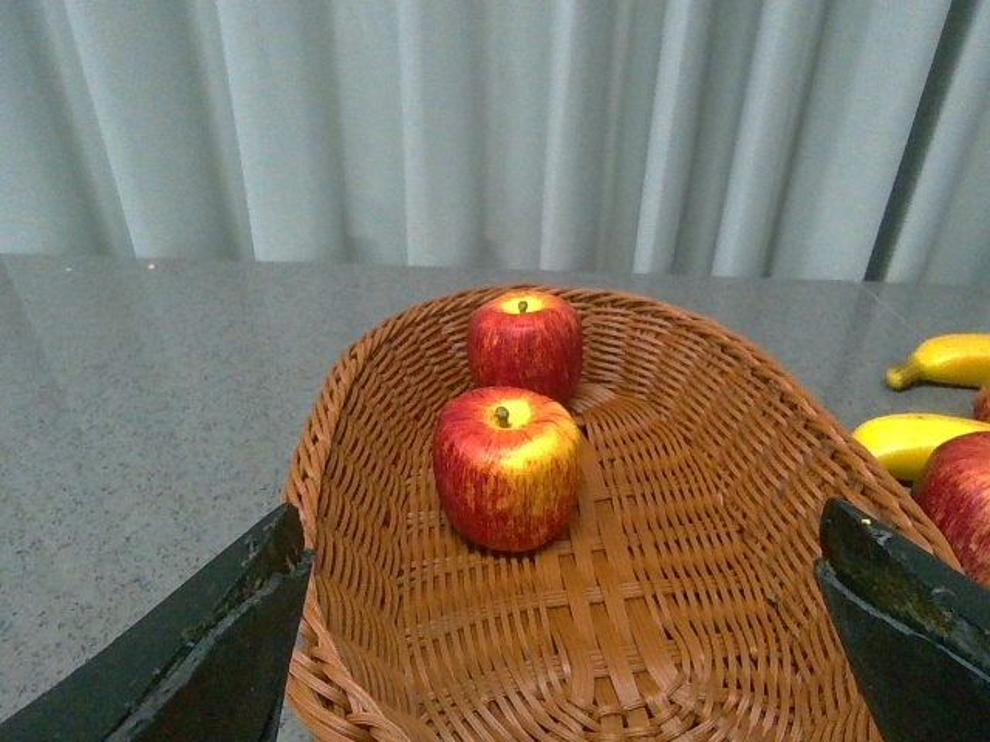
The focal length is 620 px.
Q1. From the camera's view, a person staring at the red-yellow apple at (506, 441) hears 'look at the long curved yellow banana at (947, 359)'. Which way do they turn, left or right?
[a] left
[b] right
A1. [b]

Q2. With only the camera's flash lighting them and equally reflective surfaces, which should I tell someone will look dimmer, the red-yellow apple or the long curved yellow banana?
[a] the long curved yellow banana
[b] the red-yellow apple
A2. [a]

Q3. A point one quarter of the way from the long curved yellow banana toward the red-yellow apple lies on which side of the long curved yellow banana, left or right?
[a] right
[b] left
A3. [b]

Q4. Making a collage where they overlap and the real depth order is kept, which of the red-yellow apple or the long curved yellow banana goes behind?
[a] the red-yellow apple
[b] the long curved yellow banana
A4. [b]

